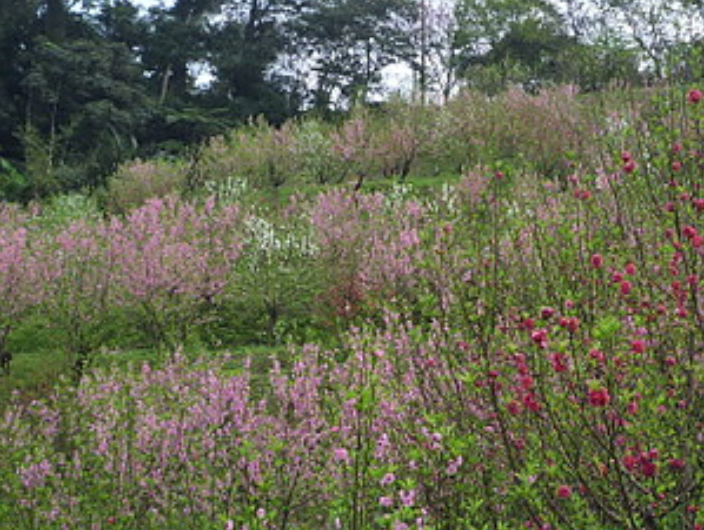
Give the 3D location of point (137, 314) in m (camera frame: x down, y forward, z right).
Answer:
(0.78, 13.62, -3.34)

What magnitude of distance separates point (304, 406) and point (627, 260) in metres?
2.94

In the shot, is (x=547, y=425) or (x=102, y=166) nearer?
(x=547, y=425)

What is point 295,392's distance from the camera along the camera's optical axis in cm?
629

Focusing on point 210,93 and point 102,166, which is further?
point 210,93

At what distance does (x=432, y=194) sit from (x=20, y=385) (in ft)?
25.7

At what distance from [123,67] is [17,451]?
115 ft

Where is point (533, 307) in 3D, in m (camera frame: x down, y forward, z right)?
(0.27, 5.01, 1.14)

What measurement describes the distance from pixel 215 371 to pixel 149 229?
28.6 feet

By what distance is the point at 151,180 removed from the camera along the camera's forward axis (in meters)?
24.1

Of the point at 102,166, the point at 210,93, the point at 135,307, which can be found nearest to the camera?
the point at 135,307

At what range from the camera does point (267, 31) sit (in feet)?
145

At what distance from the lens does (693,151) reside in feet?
14.7

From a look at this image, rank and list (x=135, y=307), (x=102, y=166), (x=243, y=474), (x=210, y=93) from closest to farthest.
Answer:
(x=243, y=474) → (x=135, y=307) → (x=102, y=166) → (x=210, y=93)

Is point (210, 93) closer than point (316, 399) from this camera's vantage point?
No

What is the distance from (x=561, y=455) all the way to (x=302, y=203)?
14.1 m

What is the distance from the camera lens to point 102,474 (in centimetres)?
616

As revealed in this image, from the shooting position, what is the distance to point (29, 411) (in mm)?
9275

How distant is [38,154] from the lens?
3323 centimetres

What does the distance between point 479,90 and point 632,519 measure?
2414cm

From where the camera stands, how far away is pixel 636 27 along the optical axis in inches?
165

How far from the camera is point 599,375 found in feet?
11.5

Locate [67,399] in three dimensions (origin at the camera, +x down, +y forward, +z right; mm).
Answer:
(1371, 8882, -2867)
